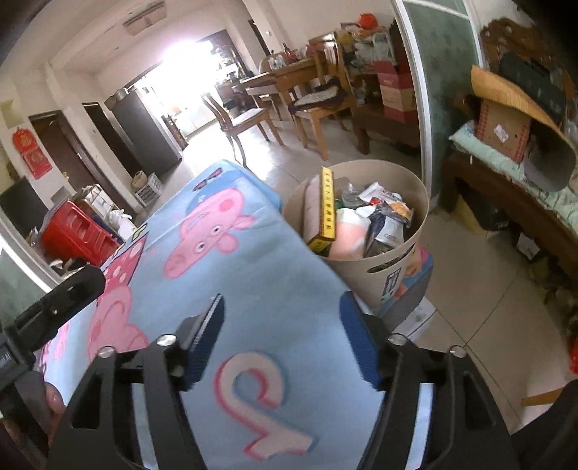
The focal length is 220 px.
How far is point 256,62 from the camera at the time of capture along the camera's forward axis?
3.434 meters

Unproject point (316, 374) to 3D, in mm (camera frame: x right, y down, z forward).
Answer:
(27, 104, 154)

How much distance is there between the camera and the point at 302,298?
0.651 feet

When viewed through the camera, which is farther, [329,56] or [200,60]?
[200,60]

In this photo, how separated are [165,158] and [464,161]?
14.392 ft

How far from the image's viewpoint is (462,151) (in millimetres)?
628

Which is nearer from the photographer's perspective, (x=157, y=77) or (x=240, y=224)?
(x=240, y=224)

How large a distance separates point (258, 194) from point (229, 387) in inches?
10.44

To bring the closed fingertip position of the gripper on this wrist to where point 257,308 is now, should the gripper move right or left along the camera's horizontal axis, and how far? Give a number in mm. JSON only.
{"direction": "left", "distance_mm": 27}

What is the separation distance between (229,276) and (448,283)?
2.907 ft

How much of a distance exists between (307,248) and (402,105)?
42.55 inches

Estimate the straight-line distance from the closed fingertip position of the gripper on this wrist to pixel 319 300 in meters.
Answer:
0.071

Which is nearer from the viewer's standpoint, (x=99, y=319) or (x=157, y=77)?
(x=99, y=319)

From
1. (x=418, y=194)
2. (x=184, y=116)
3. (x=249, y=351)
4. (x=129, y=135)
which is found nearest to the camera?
(x=249, y=351)

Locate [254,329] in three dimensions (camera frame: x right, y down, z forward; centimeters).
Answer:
(-2.7, 8.2, 19.9)

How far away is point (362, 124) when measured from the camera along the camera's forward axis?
130.6cm

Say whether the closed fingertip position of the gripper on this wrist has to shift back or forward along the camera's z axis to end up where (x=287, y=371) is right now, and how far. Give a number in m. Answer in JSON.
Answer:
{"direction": "forward", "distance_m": 0.034}

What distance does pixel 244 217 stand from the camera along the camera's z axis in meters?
0.310

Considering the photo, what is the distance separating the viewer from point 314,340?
17.2 centimetres

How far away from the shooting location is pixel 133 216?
8.549ft

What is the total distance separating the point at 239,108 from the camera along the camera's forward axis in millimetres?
4105

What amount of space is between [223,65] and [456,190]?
5.418 metres

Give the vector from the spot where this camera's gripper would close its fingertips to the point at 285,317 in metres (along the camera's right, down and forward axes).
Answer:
(0.001, 0.032, 0.065)

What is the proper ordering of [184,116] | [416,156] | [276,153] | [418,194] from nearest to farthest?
[418,194], [416,156], [276,153], [184,116]

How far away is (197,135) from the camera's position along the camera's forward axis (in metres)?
4.638

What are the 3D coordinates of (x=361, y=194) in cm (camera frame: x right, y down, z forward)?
(11.7, -7.3, 31.2)

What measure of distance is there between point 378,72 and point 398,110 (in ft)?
0.781
